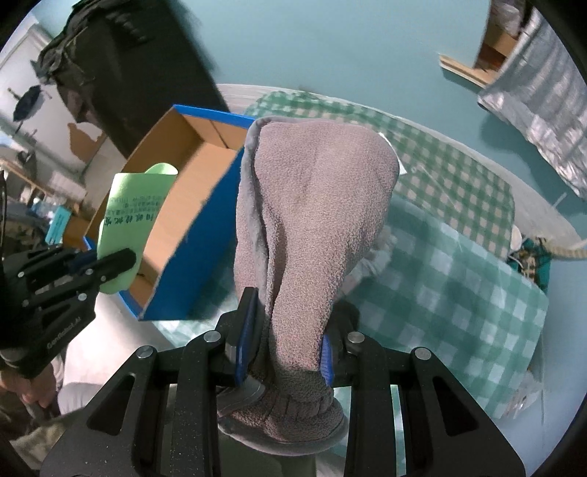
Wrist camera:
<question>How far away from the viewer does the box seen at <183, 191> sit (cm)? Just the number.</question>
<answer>40.1</answer>
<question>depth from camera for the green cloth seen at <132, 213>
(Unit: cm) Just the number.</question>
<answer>15.4</answer>
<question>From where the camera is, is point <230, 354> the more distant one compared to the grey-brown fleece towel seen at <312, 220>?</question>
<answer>No.</answer>
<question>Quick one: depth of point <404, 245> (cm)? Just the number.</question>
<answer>29.5</answer>
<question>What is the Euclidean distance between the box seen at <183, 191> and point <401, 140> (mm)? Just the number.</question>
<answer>721</answer>
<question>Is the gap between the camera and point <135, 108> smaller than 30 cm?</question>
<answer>No.</answer>
